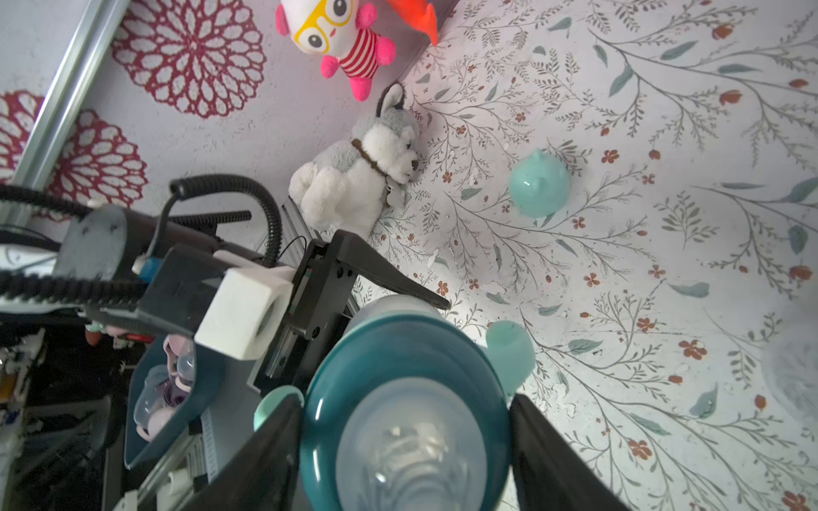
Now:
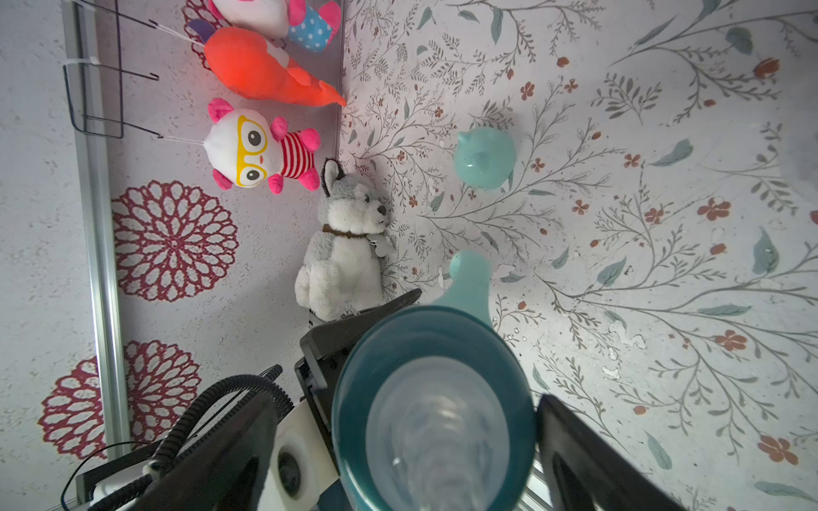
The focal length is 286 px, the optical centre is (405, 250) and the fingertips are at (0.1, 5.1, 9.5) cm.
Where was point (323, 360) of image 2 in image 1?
[339, 263]
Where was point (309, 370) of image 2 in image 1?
[322, 255]
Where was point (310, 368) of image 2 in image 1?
[325, 254]
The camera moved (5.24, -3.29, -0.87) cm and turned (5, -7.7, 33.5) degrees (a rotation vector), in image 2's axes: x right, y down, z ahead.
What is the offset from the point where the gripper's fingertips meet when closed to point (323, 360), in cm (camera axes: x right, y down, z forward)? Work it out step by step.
In image 1: (339, 263)
Lens distortion: small
Without the rotation = (339, 263) rotated by (-5, 7.7, -33.5) degrees = (401, 310)
Parallax in x = 401 − 323 = 78 px
Pixels from centre = 401 − 405 = -4 px
Depth = (focal length × move right − pixels from centre × move ahead) / parallax = (286 × 5.24 − (-4) × (-0.87)) / 78 = (1498.64 − 3.48) / 78 = 1495.16 / 78 = 19.2 cm
Right of the camera ≈ -5.5 cm
Down from the camera ≈ 6.9 cm
From the fingertips = (right, down, depth) − fingertips = (-5.5, 6.9, 19.2) − (0.1, 5.1, 9.5) = (-5.6, 1.8, 9.7) cm
Between the fingers? no
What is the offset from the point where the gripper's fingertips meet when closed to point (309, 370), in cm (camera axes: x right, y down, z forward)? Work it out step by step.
In image 1: (322, 255)
Lens distortion: small
Without the rotation = (322, 255) rotated by (-5, 7.7, -33.5) degrees = (383, 312)
Parallax in x = 383 − 309 = 74 px
Pixels from centre = 383 − 405 = -22 px
Depth = (focal length × move right − pixels from centre × move ahead) / parallax = (286 × 5.24 − (-22) × (-0.87)) / 74 = (1498.64 − 19.14) / 74 = 1479.5 / 74 = 20.0 cm
Right of the camera ≈ -6.7 cm
Down from the camera ≈ 7.8 cm
From the fingertips = (right, down, depth) − fingertips = (-6.7, 7.8, 20.0) − (0.1, 5.1, 9.5) = (-6.8, 2.7, 10.5) cm
Between the fingers? no
